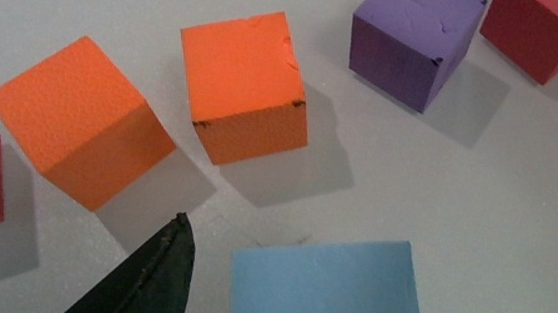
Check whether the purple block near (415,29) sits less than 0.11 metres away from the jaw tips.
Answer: No
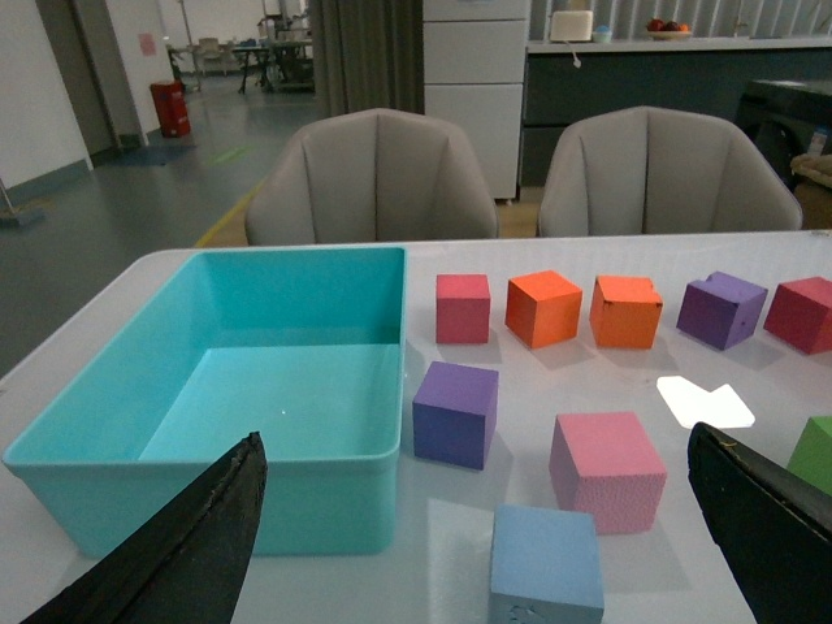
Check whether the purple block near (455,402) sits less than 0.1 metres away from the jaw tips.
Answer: No
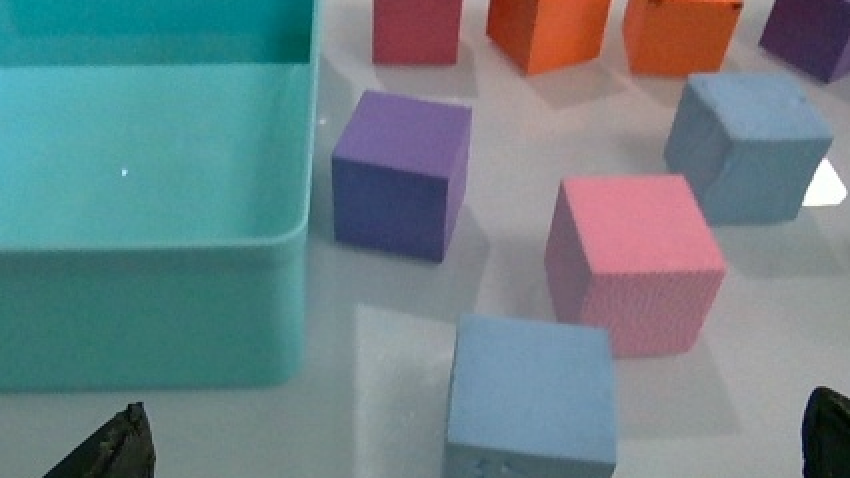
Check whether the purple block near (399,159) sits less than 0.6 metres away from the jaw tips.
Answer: Yes
